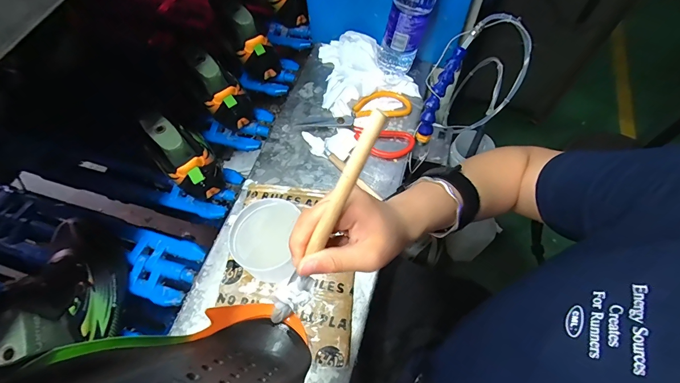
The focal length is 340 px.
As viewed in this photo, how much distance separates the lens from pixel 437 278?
1.842 ft

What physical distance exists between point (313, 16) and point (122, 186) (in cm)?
47.2

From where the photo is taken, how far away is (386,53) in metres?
0.612

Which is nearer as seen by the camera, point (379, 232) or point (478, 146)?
point (379, 232)

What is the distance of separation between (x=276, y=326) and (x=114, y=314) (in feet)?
0.983

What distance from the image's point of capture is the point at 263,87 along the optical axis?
2.272ft

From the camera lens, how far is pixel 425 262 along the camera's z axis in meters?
0.595

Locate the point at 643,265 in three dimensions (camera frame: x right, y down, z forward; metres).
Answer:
(0.179, 0.044, 0.198)

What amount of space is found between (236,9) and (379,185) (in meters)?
0.402

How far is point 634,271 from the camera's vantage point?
0.655 feet

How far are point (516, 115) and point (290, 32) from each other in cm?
119.5

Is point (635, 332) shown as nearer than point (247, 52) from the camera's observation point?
Yes

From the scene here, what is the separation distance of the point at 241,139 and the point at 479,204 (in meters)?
0.450

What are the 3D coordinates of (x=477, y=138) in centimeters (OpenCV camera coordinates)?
(25.9, -10.0, 63.4)

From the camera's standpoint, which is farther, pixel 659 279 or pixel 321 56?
pixel 321 56

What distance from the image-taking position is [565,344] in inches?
8.15

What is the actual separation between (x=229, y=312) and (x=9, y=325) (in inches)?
10.94

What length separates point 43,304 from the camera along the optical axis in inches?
14.67

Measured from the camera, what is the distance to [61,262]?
1.484 ft

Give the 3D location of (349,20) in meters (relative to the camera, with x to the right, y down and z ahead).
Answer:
(0.019, -0.319, 0.627)

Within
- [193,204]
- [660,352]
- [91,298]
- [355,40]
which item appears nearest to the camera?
[660,352]

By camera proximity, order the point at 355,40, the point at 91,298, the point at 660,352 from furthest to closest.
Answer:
the point at 355,40 → the point at 91,298 → the point at 660,352

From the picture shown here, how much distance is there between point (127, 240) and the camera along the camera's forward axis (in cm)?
53.1
